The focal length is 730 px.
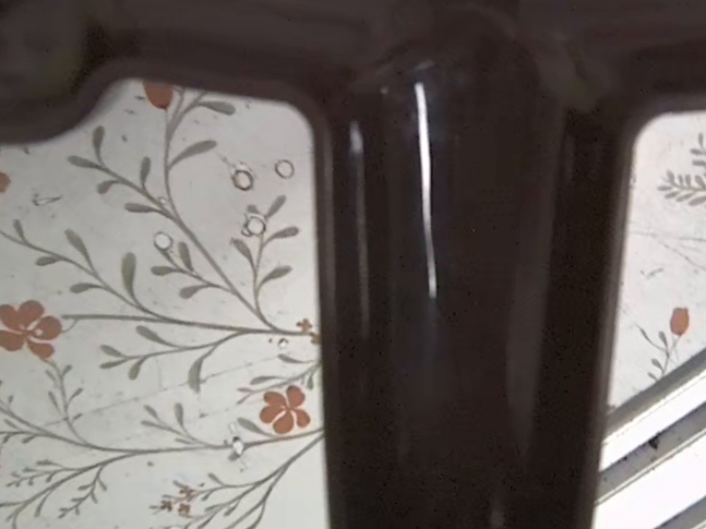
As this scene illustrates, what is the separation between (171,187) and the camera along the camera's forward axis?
0.208 meters

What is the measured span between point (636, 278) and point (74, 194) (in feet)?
0.516

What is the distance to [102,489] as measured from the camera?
253 mm

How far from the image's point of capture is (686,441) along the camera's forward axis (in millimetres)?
222

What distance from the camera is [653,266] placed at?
0.657 feet

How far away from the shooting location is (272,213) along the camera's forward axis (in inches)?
8.17

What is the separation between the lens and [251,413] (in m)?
0.235

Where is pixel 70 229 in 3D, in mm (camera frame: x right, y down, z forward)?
(-76, -9, 217)

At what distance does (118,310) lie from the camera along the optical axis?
0.226 meters

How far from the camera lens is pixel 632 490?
0.232m

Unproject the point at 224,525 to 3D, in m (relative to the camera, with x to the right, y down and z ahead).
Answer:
(-0.041, 0.080, 0.254)

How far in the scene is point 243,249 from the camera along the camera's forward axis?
21.3cm

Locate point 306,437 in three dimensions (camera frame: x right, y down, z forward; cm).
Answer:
(-1.3, 5.1, 23.6)
